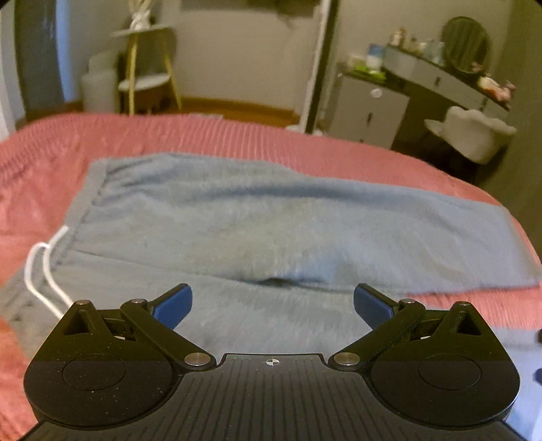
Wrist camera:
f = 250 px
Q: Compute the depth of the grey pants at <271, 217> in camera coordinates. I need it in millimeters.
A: I'd say 340 mm.
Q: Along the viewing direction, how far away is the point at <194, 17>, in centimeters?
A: Roughly 142.2 cm.
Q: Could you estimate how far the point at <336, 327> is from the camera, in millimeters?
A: It's 250 mm away.
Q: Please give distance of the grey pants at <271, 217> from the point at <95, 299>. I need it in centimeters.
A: About 24.9 cm apart.
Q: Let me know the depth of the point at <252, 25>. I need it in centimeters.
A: It's 147.7 cm away.
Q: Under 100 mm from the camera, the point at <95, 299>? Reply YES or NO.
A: NO
